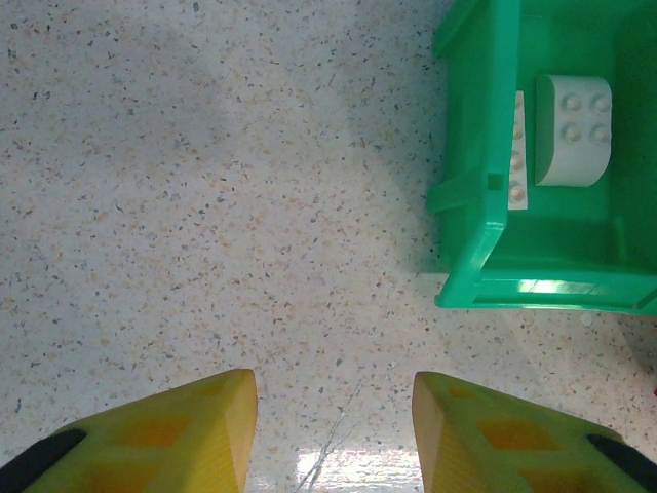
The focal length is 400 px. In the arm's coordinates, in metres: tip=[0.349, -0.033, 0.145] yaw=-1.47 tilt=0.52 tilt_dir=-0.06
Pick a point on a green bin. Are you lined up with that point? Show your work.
Green bin: at (472, 185)
Going straight down, the gripper lands at: (313, 315)
Offset right in the image ≈ 0.062 m
Offset up in the image ≈ 0.062 m
Image right, in the arm's axes = (cos(yaw), sin(yaw)) = (cos(-1.47), sin(-1.47)) = (0.101, -0.995)
Image up, in the arm's axes = (-sin(yaw), cos(yaw)) = (0.995, 0.101)
Move = offset right × image right + offset up × image up = 0.062 × (0.101, -0.995) + 0.062 × (0.995, 0.101) = (0.068, -0.055) m
Target = tip + move = (0.349, -0.033) + (0.068, -0.055) = (0.417, -0.088) m
Distance to move = √(0.068² + (-0.055)²) = 0.087 m
Lined up (within 0.02 m)? 0.087 ≥ 0.02, so no
